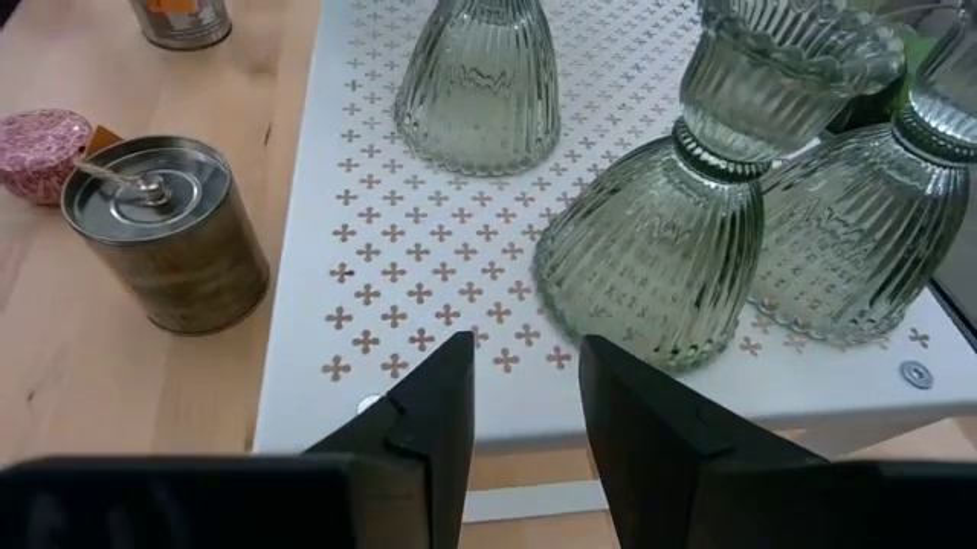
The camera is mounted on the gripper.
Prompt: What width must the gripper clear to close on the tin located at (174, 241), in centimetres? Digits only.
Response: 7.8

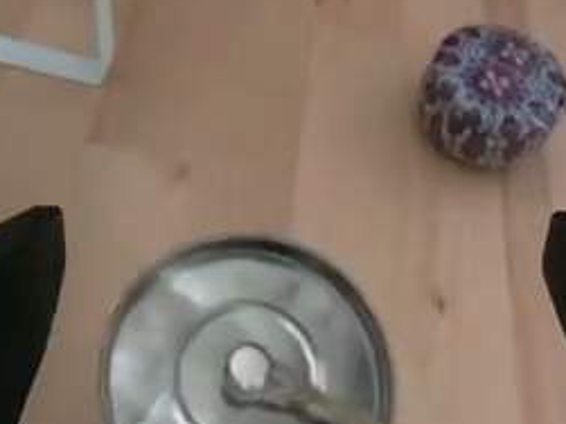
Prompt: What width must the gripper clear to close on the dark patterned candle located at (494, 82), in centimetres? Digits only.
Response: 5.9

